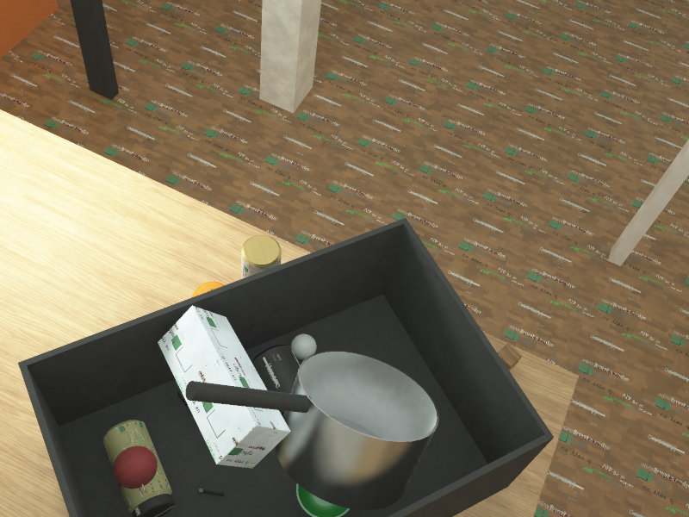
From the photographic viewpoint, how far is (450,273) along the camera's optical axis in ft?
8.273

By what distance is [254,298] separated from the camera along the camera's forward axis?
3.839 feet

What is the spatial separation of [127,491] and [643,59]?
9.487ft

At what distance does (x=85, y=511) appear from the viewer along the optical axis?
3.524 ft

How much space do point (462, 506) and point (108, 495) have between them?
0.528m

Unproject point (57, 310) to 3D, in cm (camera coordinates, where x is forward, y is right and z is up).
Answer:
(130.5, -48.7, -8.8)

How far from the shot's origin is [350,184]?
105.58 inches

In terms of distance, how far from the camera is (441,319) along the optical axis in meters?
1.209

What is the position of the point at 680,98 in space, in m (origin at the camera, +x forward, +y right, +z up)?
(3.120, 1.362, 0.647)

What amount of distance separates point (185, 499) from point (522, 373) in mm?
599

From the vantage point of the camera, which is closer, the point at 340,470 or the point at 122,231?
the point at 340,470

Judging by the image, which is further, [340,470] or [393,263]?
[393,263]

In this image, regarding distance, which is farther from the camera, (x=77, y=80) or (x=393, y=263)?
(x=77, y=80)

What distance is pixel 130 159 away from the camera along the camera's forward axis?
8.646 ft

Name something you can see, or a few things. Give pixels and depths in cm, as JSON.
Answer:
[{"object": "box", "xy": [224, 363], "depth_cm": 101.3}, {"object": "ball", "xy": [303, 346], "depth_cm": 127.1}]

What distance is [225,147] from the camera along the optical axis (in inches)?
106.76

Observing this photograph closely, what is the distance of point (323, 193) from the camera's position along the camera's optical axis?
104.23 inches

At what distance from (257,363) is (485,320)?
134.6 cm
